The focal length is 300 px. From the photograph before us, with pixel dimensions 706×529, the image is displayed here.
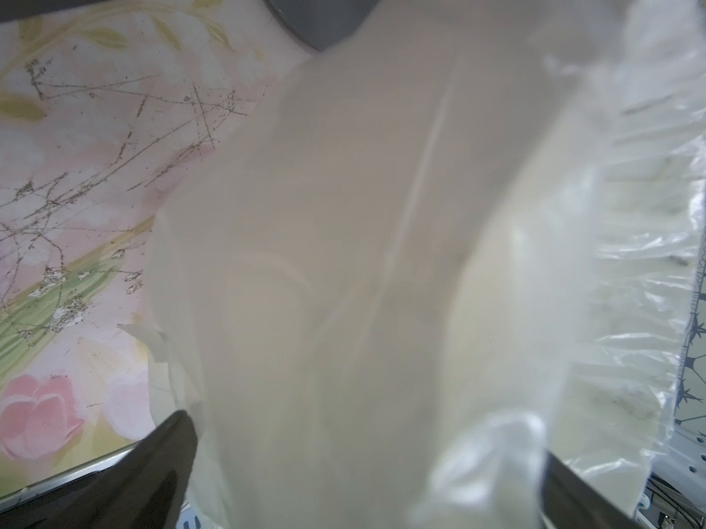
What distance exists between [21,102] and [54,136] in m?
0.025

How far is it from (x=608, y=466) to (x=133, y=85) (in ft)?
1.329

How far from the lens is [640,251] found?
15.2 cm

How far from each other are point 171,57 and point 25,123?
0.384ft

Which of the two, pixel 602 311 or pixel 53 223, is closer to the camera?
pixel 602 311

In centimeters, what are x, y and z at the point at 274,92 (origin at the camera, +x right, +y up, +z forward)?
(-8.0, 16.2, 29.2)

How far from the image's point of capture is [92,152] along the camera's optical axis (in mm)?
222

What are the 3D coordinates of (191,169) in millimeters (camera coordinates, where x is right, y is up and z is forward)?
(-149, 82, 264)

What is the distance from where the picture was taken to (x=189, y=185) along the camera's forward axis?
26.4 centimetres

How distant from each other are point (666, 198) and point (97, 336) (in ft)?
1.231

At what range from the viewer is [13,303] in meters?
0.208

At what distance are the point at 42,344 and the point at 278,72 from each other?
1.002 feet

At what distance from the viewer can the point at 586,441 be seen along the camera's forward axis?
0.581 ft

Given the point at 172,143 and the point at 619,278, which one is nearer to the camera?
the point at 619,278

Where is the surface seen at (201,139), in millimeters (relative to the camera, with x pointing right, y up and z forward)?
(-141, 109, 266)

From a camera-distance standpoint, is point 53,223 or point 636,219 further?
point 53,223

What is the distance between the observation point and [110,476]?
6.5 centimetres

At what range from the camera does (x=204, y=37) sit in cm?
25.7

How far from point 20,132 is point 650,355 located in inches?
16.43

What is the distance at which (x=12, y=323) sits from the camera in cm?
20.9

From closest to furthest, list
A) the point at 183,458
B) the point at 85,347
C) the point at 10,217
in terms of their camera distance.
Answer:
the point at 183,458 < the point at 10,217 < the point at 85,347

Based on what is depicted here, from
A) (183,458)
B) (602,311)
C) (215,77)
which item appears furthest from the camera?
(215,77)

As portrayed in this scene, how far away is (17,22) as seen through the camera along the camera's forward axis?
0.190 meters
